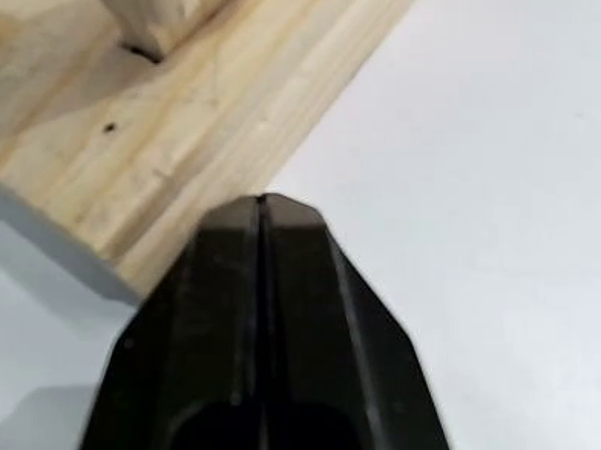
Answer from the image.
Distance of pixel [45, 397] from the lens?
Estimated at 8.8 centimetres.
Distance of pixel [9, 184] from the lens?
Estimated at 8.0 centimetres.
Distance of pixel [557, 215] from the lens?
Estimated at 10.2 centimetres.
